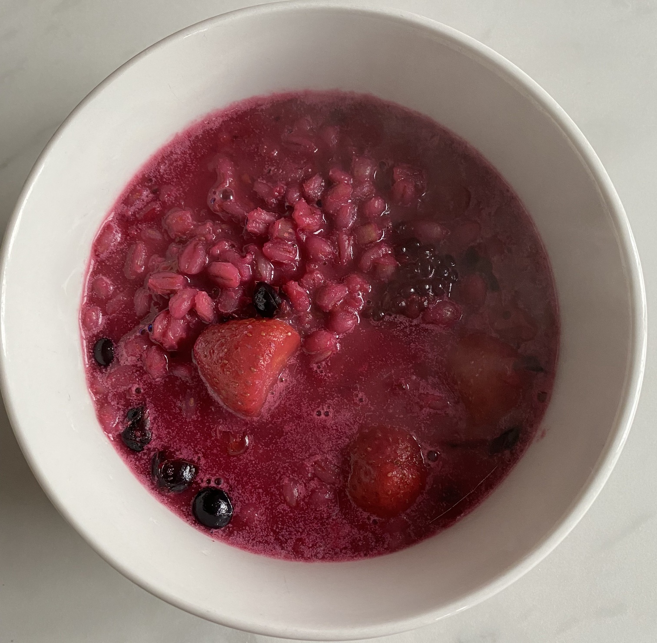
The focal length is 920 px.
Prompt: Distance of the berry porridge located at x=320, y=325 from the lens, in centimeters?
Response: 23.7 cm

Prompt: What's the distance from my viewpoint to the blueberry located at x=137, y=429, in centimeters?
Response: 23.4 cm

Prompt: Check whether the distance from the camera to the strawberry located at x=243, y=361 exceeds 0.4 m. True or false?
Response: false

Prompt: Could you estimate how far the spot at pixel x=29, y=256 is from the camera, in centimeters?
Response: 21.5 cm

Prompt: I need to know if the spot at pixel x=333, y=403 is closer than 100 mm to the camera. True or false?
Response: false

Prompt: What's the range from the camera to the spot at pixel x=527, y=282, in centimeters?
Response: 23.8 cm

